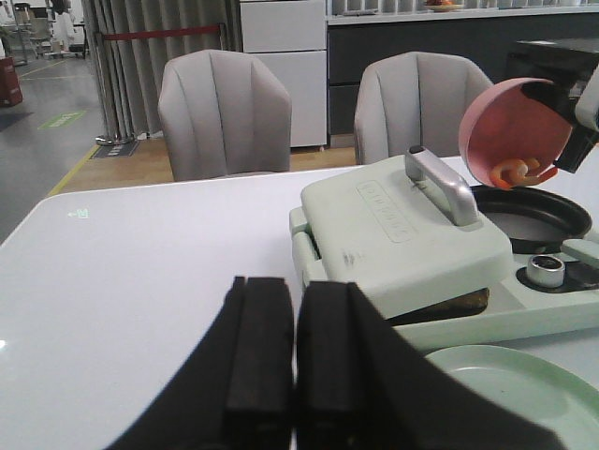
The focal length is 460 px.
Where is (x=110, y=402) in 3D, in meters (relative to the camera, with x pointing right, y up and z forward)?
(-0.173, -0.181, 0.424)

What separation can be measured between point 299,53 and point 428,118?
1.965 metres

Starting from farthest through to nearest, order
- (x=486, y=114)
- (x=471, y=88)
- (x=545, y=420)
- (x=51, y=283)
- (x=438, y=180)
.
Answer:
(x=471, y=88) → (x=51, y=283) → (x=486, y=114) → (x=438, y=180) → (x=545, y=420)

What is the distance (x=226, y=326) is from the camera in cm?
9.2

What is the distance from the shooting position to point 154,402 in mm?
70

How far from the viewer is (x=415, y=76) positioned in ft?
4.729

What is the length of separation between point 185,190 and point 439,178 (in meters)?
0.562

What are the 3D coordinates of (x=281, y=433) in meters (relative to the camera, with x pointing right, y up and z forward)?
(-0.003, -0.037, 0.074)

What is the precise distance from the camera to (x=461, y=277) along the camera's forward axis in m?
0.399

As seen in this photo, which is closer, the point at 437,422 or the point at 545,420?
the point at 437,422

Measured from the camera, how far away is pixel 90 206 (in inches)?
32.82

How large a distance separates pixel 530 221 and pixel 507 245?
0.222 metres

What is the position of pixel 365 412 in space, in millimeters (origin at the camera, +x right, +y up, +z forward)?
(11, -35, 77)

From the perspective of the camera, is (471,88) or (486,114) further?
(471,88)

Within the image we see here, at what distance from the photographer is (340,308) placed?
103 millimetres

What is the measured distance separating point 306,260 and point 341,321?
387 millimetres

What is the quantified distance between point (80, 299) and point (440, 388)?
0.590 m

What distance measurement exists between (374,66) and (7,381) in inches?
49.81

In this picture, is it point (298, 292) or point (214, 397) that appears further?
point (298, 292)

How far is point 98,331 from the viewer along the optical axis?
20.35 inches

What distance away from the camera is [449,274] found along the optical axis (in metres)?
0.398

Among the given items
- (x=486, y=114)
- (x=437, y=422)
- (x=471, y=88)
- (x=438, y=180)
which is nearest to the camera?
(x=437, y=422)

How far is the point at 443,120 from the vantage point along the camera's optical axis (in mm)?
1437
